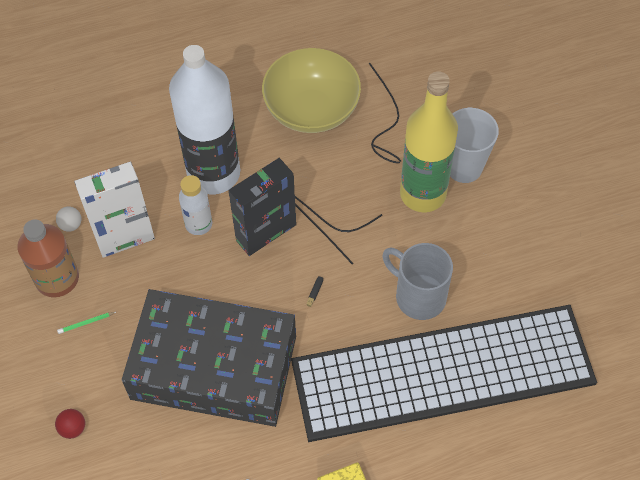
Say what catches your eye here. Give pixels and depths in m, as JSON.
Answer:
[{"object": "box", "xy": [263, 206], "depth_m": 1.692}, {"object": "bottle", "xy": [48, 259], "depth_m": 1.660}]

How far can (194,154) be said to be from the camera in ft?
5.723

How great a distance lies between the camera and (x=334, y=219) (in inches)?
71.57

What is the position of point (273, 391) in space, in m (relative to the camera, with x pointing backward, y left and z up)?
(-1.592, 0.065, -0.213)

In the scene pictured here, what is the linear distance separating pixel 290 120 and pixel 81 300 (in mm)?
458

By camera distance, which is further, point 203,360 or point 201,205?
point 201,205

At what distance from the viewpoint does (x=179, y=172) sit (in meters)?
1.863

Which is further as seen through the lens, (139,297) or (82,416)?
(139,297)

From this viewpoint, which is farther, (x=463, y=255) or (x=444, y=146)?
(x=463, y=255)

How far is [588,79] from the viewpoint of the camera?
194.7 cm

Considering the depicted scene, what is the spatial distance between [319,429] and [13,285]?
0.535m

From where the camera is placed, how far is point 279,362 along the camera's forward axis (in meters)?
1.613

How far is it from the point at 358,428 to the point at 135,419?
0.326 metres

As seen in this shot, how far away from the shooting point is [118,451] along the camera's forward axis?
163.6cm

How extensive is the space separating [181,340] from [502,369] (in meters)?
0.474

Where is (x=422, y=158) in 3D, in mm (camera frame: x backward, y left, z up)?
(-1688, -153, 121)

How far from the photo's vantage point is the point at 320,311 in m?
1.740

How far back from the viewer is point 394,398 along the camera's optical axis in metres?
1.653
